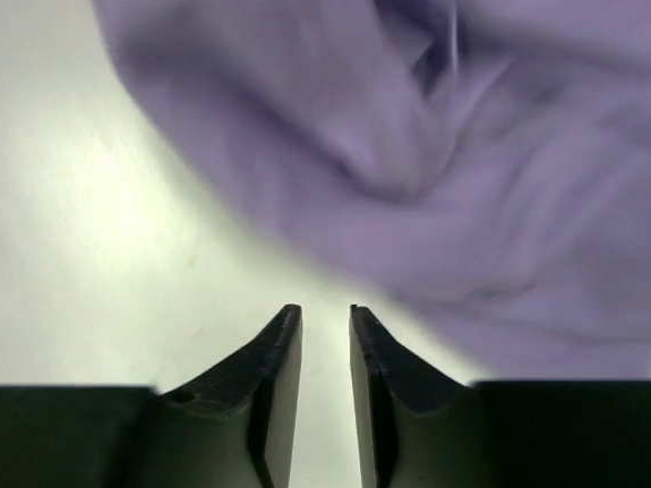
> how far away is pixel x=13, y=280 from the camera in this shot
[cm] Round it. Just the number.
21
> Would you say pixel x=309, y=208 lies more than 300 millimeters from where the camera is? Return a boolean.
false
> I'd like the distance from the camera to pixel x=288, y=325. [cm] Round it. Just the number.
13
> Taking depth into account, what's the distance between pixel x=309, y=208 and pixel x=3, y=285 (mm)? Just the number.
149
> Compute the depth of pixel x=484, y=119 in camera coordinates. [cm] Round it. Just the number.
20
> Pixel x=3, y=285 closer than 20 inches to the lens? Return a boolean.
true
